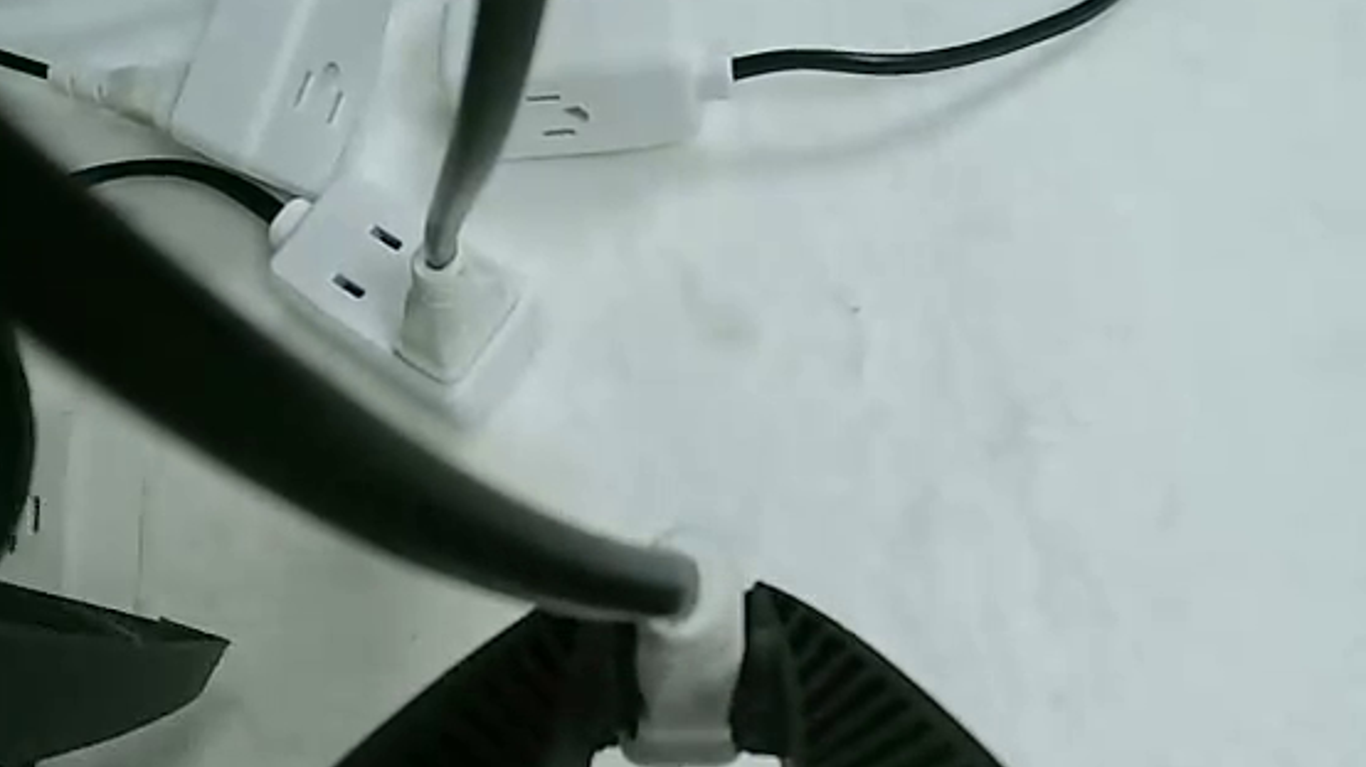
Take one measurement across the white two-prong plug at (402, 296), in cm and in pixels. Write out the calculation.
Physical span ≈ 5.9 cm
Edges: (279, 216), (521, 373)
Span in the image = √((521 - 279)² + (373 - 216)²) = 288 px
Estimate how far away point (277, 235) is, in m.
0.228
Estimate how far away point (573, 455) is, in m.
0.227
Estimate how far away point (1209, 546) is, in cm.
21.8
